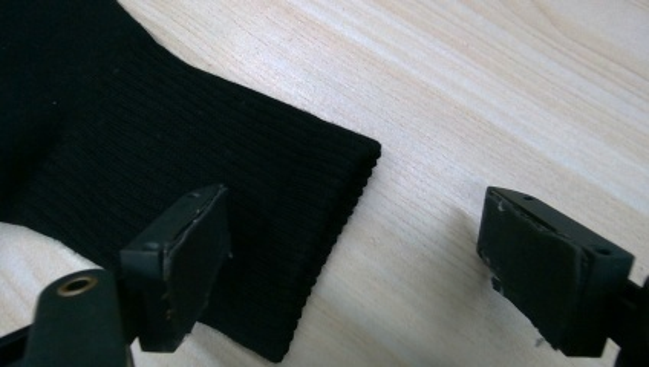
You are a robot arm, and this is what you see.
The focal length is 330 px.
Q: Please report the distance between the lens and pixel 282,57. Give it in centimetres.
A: 12.6 cm or so.
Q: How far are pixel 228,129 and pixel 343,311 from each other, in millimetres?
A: That's roughly 65 mm.
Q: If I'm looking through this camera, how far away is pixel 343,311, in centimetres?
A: Estimated at 10.1 cm.
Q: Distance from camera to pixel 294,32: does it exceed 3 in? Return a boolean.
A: True
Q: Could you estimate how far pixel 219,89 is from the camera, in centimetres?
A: Pixel 219,89 sits about 10.5 cm away.
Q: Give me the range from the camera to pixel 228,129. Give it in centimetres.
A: Looks like 10.0 cm.
